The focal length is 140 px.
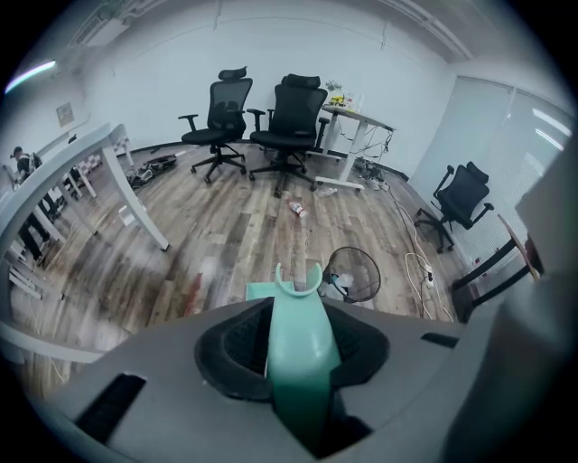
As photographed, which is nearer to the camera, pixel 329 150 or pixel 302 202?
pixel 302 202

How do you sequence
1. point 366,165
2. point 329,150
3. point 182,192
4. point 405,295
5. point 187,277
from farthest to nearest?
point 329,150 > point 366,165 > point 182,192 > point 405,295 > point 187,277

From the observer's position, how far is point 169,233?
2.550 ft

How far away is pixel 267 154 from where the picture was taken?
1.806 metres

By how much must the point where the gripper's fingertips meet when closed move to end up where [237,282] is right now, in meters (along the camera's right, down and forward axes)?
(-0.280, 0.214, 0.551)

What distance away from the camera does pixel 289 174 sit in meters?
1.452

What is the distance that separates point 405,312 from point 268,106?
2856 mm

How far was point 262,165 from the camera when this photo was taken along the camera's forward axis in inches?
60.73

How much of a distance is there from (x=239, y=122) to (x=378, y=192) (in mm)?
1810

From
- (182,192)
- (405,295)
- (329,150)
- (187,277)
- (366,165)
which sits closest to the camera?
(187,277)

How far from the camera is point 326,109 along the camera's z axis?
4.368 feet

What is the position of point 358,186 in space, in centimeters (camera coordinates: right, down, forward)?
(77.5, -50.4, 140.0)

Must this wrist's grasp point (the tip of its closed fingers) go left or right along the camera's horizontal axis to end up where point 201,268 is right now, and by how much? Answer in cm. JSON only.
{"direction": "left", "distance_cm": 49.7}

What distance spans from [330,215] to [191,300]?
3.609ft

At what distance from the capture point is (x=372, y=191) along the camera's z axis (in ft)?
5.011

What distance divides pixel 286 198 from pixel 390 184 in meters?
1.859

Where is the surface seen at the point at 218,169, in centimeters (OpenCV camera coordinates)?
(-82.0, -71.5, 139.2)

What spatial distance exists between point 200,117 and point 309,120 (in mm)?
2014

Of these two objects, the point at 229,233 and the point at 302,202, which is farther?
the point at 302,202

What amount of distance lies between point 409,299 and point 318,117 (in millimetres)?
2494

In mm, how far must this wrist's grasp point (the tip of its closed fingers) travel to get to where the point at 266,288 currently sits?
618

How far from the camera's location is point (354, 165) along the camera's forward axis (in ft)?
6.665

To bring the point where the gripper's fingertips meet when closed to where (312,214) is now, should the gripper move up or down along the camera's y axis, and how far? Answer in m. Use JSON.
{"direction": "up", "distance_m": 0.187}

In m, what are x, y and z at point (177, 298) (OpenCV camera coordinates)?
(-0.574, 0.347, 0.542)

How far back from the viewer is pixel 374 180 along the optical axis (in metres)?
1.620

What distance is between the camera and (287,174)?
4.747 feet

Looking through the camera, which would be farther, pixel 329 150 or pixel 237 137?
pixel 329 150
